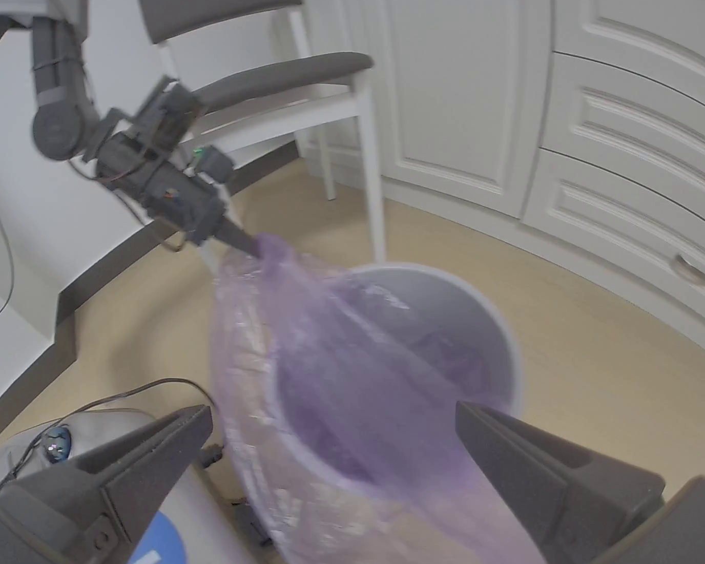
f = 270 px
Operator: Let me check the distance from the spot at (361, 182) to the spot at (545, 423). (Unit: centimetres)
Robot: Around 81.9 cm.
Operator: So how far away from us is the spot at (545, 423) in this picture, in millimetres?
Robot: Approximately 354 mm.
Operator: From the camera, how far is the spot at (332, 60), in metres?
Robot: Close to 0.310 m.
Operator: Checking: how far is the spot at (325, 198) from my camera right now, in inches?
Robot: Around 35.2 in.
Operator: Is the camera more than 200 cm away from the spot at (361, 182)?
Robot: no
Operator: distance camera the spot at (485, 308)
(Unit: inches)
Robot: Estimated at 9.8 in.
